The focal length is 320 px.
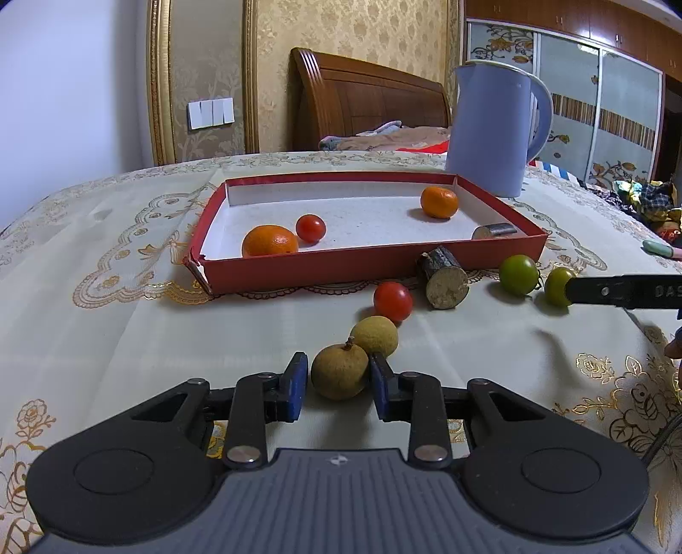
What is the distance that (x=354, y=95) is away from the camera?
4.418ft

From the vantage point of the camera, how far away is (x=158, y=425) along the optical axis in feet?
0.21

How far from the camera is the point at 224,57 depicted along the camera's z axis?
806 millimetres

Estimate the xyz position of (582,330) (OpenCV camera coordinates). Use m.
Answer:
(0.197, 0.038, 0.199)

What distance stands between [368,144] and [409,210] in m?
0.92

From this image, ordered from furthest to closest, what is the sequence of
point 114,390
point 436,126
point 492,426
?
point 436,126 > point 114,390 > point 492,426

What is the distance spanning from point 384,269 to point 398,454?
0.19 metres

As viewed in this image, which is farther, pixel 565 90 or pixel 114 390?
pixel 565 90

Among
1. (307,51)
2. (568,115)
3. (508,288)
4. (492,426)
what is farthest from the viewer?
(568,115)

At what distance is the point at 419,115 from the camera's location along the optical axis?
1.93 metres

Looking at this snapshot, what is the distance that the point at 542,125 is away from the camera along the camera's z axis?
45.7cm

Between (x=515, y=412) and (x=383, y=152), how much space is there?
27.63 inches

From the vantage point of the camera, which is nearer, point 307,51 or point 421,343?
point 421,343

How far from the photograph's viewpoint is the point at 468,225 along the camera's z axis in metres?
0.35

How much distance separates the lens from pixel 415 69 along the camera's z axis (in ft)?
6.25

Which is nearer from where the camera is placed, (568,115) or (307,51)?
(307,51)

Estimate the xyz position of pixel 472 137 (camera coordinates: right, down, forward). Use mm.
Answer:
(225, -241, 456)

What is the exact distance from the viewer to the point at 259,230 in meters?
0.23

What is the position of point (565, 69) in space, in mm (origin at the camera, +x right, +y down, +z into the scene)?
(2416, -2259, 2125)

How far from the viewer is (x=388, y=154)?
682 millimetres

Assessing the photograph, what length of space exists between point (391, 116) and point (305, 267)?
1.74 meters

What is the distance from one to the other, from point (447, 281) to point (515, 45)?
385.5 cm

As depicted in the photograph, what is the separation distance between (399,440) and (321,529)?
0.10m
